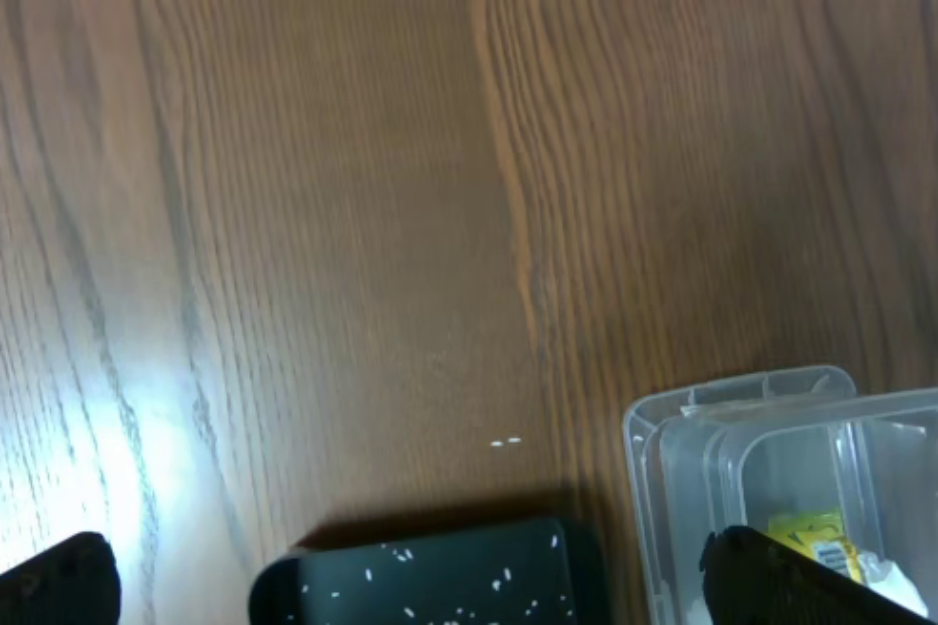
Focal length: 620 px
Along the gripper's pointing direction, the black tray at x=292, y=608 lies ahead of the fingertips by 18.3 centimetres.
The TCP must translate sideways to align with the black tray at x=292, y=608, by 6.6 centimetres to the left.
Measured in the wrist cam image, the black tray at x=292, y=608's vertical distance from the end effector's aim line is 22.3 centimetres down.
